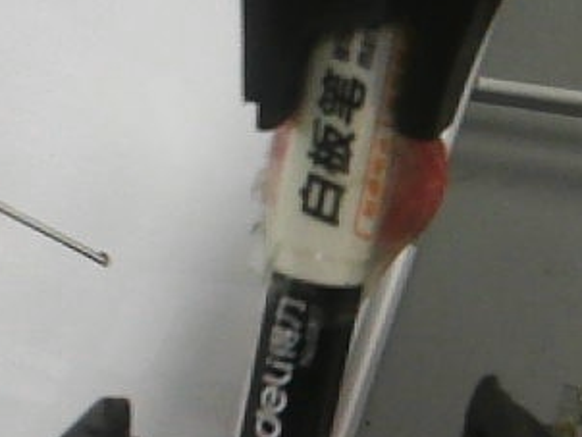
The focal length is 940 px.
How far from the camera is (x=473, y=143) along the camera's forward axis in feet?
4.620

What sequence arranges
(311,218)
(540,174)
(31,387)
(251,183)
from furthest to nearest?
(540,174) → (251,183) → (31,387) → (311,218)

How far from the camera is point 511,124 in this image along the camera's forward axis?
4.626 feet

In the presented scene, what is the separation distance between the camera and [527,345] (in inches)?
48.40

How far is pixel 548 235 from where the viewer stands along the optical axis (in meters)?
1.306

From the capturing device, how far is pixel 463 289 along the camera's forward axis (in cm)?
128.9

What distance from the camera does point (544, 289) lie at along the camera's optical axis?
4.151 ft

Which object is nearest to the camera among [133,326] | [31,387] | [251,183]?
[31,387]

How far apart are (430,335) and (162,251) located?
941 millimetres

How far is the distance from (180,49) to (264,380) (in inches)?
10.19

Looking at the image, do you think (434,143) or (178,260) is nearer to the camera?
(434,143)

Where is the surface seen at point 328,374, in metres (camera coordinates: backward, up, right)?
(-0.135, -0.022, 0.005)

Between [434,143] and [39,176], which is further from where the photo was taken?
[39,176]

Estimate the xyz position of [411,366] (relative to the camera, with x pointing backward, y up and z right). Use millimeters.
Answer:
(-1243, -197, 160)

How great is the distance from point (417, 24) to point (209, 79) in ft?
0.879

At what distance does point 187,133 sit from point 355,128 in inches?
9.97

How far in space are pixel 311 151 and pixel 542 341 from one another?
3.800 ft

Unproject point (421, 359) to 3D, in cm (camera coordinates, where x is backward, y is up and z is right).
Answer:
(-124.8, -18.7, 17.3)

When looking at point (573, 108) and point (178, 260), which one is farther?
point (573, 108)

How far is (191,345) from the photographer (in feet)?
1.209

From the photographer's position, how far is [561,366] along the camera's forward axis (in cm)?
120.5

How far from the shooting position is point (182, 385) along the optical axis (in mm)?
365
